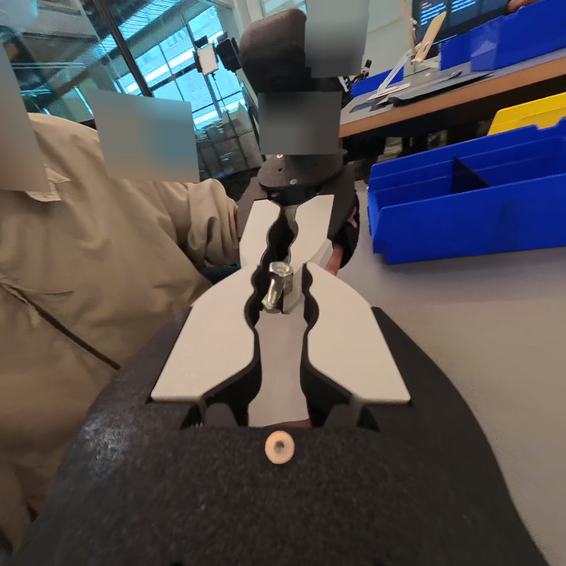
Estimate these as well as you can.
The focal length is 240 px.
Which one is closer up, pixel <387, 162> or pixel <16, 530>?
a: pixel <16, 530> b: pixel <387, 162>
a

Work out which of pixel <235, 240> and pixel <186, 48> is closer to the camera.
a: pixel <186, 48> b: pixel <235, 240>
b

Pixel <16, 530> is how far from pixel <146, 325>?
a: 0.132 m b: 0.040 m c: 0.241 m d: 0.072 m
c

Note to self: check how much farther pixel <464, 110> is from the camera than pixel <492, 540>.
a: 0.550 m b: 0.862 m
a

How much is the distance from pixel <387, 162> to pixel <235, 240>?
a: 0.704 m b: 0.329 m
b

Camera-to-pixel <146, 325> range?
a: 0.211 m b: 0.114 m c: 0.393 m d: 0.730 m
c

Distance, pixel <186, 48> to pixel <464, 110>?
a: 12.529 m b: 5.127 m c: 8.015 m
b

